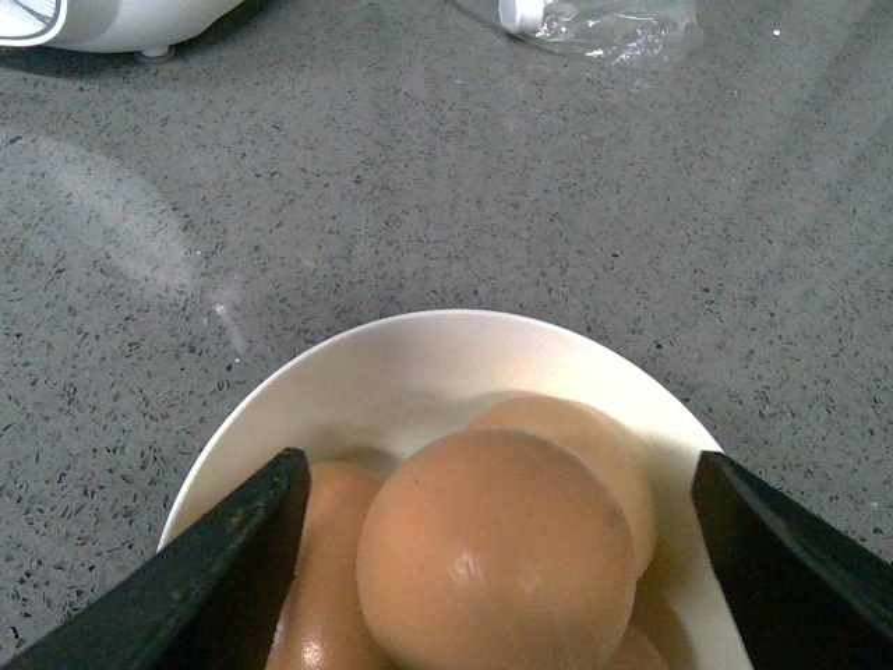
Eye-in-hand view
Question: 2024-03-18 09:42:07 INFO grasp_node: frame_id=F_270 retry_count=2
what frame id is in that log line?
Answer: F_270

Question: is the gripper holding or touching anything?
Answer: It doesn't appear to be holding anything; the top egg sits between the fingers with a gap on each side.

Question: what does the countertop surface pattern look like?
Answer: It's grey with small dark and light speckles all over.

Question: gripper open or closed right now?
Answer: The gripper is open, with its two fingers spread well apart.

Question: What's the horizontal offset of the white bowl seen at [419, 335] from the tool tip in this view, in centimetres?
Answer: Left: 1.5 cm.

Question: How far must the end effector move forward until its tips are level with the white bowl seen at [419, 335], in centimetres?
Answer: Approx. 4.0 cm.

